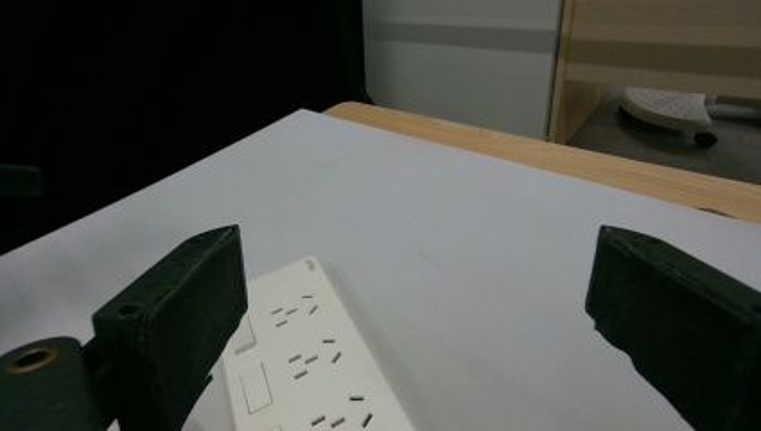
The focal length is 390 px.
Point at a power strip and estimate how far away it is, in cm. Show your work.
Location: (307, 383)
Endpoints: (234, 411), (362, 338)
Span in the image = √((362 - 234)² + (411 - 338)²) = 147 px
Physical span ≈ 8.3 cm
Distance from the camera = focal length · physical span / span in the image = 390 · 8.3 / 147 = 22.0 cm
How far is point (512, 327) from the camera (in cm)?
26.5
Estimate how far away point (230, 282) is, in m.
0.086
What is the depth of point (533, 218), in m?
0.352
